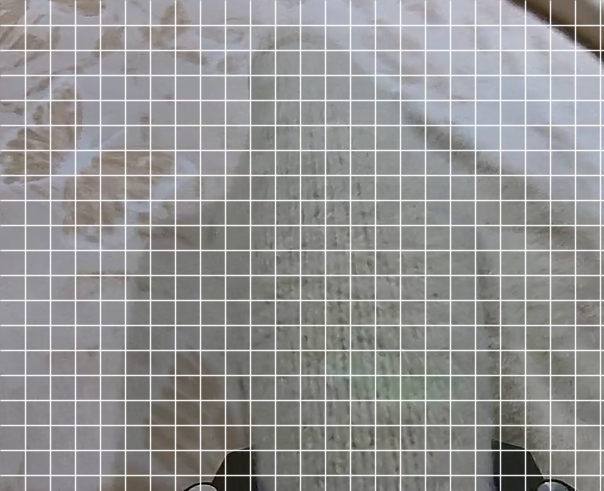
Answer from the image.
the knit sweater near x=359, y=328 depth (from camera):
0.081 m
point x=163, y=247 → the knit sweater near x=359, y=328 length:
0.134 m
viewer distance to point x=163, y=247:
0.190 m
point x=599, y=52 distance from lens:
0.908 m
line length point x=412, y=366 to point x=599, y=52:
1.308 m
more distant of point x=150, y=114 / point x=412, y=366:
point x=150, y=114
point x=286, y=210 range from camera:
0.100 m
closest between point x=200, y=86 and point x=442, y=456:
point x=442, y=456
